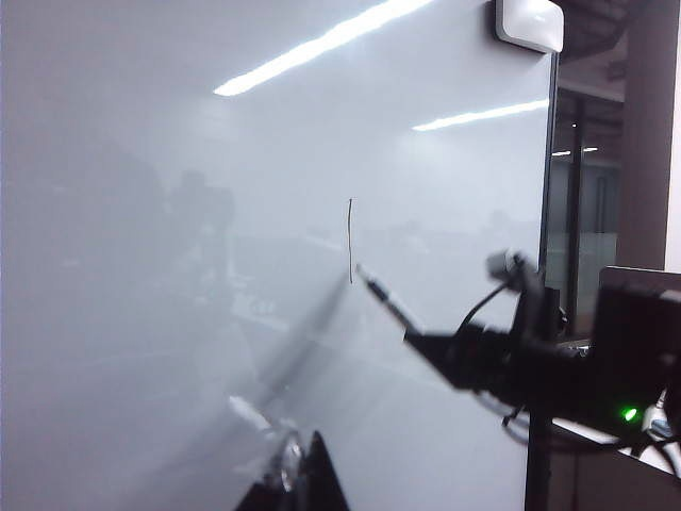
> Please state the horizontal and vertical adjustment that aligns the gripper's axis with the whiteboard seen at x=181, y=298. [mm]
Go 151 millimetres to the left and 174 millimetres down.
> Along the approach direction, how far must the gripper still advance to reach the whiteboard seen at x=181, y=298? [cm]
Approximately 31.1 centimetres.
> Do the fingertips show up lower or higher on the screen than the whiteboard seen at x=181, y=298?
In the image, the fingertips appear lower than the whiteboard seen at x=181, y=298.
